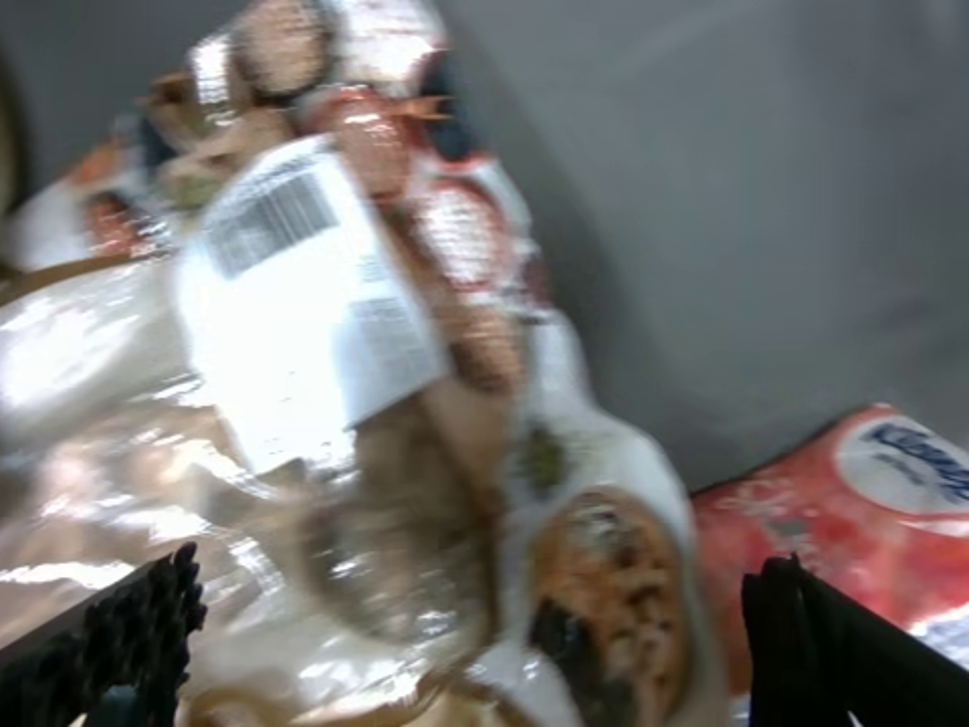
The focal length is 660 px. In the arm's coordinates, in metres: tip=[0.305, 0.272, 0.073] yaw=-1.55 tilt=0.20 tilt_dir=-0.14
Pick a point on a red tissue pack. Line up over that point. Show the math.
Red tissue pack: pixel (915, 546)
Spot straight below the gripper: (462, 516)
Gap right in the image ≈ 0.081 m
Gap up in the image ≈ -0.003 m
Image right, in the arm's axes = (cos(yaw), sin(yaw)) = (cos(-1.55), sin(-1.55)) = (0.021, -1.000)
Image up, in the arm's axes = (-sin(yaw), cos(yaw)) = (1.000, 0.021)
Move = gap right · image right + gap up · image up = 0.081 · (0.021, -1.000) + (-0.003) · (1.000, 0.021) = (-0.001, -0.081) m
New position = tip + move = (0.305, 0.272) + (-0.001, -0.081) = (0.304, 0.191) m
Length of the move = √((-0.001)² + (-0.081)²) = 0.081 m
Already lined up (within 0.02 m)? 0.081 ≥ 0.02, so no
